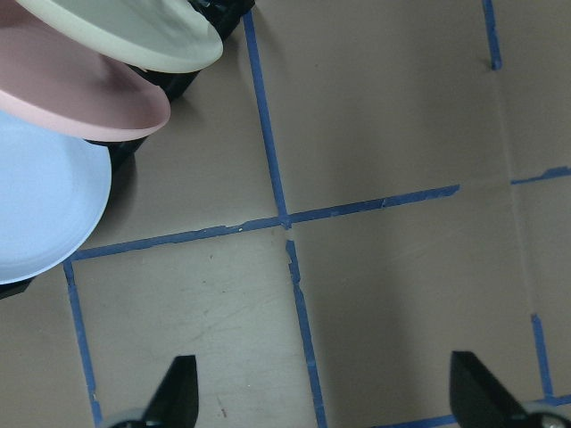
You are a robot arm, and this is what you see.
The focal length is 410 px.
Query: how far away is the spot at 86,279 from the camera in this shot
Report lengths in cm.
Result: 45.0
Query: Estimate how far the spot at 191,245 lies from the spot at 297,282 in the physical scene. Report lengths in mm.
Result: 120
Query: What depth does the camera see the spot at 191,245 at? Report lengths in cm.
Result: 44.4
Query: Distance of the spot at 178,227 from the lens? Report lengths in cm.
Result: 44.3
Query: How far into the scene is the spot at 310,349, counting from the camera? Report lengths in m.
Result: 0.444
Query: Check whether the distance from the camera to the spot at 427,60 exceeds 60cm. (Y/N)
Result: N
